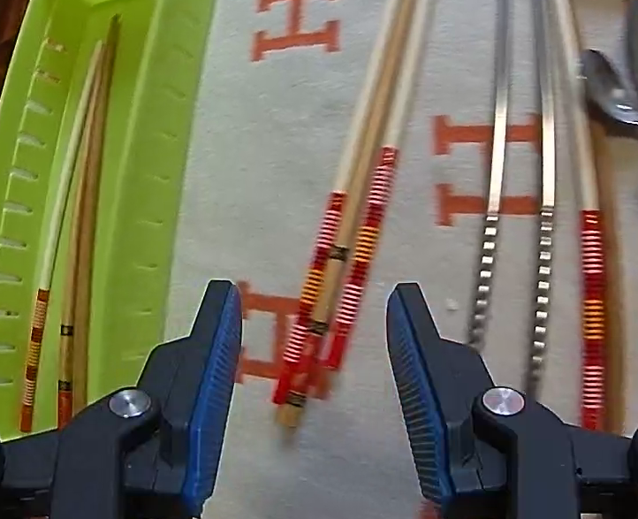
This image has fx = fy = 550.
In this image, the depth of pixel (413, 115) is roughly 8.3 in.
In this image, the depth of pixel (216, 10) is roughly 10.3 in.
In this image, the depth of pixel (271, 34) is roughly 9.6 in.
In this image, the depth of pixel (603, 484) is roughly 2.7 in.
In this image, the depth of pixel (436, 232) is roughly 8.1 in.
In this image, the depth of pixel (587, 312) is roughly 6.9 in.
